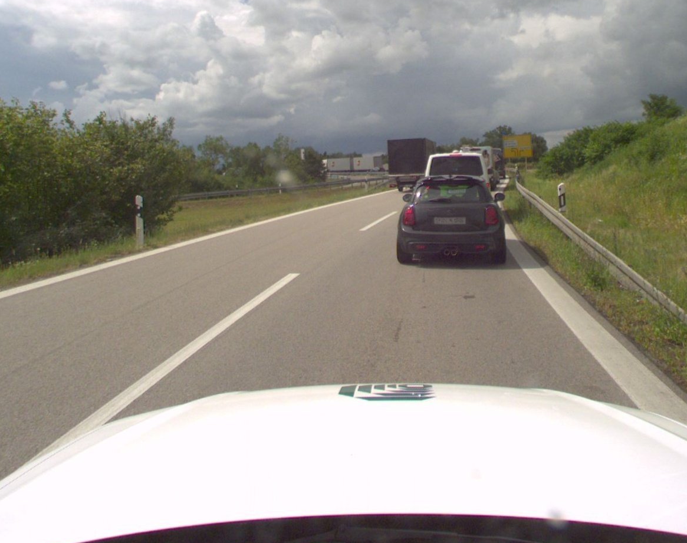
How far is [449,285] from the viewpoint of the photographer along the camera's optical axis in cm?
781

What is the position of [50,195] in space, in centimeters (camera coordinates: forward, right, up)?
(1792, -890, 235)

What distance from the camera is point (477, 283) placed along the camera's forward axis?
25.4ft

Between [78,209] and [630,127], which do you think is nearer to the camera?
[78,209]

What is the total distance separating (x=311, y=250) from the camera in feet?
36.6

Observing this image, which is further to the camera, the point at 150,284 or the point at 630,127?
the point at 630,127

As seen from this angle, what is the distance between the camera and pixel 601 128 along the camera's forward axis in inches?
1972

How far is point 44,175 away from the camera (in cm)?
1739

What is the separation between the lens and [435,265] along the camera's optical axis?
9077 millimetres

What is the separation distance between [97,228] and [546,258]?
12.6 metres

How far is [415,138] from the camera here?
33.2 metres

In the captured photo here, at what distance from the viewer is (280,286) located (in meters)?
7.79

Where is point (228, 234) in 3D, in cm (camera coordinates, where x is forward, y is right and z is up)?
(1460, -284, 95)

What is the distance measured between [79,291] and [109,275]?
1300 mm

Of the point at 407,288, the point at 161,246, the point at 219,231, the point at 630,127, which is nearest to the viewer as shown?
the point at 407,288

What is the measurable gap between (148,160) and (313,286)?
16.3 metres

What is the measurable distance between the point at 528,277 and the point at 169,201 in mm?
18381

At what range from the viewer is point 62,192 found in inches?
664

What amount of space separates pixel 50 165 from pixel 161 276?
11540 millimetres

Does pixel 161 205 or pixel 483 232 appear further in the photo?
pixel 161 205

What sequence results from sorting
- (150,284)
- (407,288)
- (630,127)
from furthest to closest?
(630,127) > (150,284) > (407,288)

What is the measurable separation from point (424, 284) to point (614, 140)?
47020 millimetres

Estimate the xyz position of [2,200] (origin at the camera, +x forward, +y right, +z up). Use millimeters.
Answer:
(15995, -9206, 1971)
